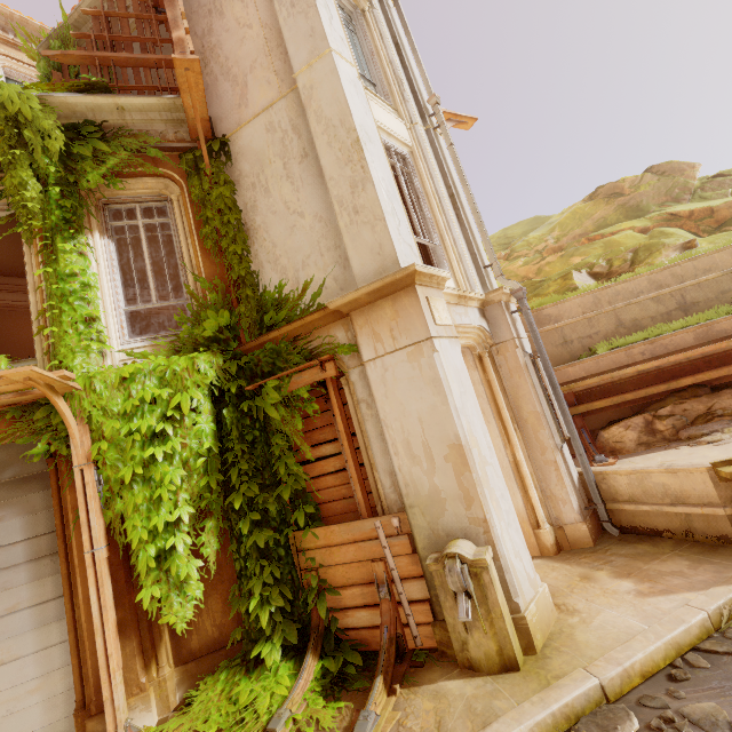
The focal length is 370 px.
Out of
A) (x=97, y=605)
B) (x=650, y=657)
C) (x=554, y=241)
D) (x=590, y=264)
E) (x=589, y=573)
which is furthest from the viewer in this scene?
(x=554, y=241)

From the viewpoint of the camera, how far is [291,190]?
233 inches

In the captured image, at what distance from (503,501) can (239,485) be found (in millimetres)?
3637

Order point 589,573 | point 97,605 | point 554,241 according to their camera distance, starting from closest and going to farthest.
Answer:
point 97,605
point 589,573
point 554,241

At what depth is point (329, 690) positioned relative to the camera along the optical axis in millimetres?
4191

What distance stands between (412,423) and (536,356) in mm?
3196

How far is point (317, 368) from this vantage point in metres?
5.23

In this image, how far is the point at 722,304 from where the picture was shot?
7902 mm

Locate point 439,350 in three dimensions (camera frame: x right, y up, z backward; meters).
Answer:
(0.93, 0.19, -4.59)

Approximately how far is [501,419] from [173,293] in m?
9.92

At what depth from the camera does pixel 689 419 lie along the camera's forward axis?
267 inches

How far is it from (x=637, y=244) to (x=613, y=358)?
743 cm

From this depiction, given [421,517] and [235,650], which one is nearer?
[421,517]

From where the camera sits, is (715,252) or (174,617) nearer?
(174,617)

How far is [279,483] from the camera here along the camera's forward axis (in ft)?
17.9

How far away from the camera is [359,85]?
589 centimetres

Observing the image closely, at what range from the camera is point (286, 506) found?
17.6 feet

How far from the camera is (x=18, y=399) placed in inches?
189

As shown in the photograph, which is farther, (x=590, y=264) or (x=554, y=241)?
(x=554, y=241)

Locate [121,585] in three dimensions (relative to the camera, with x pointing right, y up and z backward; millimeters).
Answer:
(-3200, -2871, -4797)

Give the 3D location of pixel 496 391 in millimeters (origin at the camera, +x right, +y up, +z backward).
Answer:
(2322, -456, -6488)

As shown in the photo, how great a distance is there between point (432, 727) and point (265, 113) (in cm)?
845

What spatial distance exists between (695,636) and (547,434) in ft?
10.0
